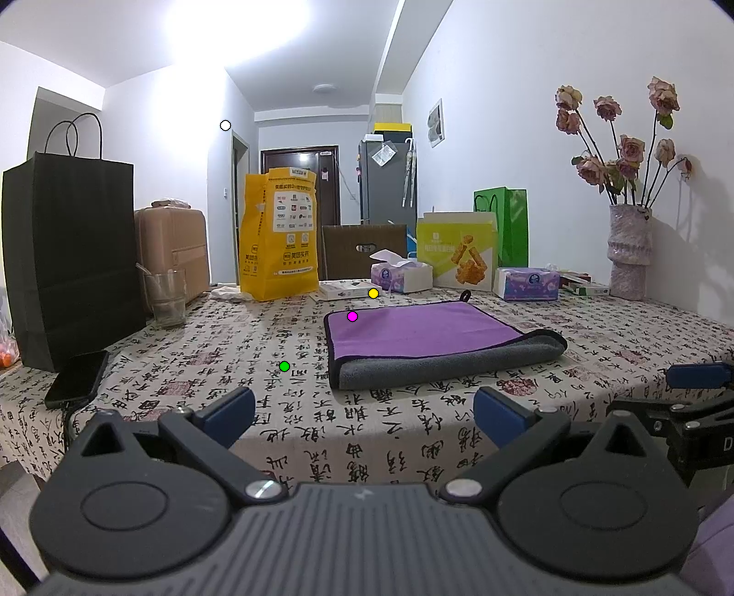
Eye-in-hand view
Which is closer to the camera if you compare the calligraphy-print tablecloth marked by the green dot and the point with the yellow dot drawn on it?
calligraphy-print tablecloth marked by the green dot

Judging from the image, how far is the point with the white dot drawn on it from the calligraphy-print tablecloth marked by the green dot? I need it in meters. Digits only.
3.575

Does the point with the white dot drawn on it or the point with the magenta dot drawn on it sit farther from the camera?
point with the white dot drawn on it

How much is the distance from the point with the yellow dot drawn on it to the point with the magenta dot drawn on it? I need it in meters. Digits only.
0.191

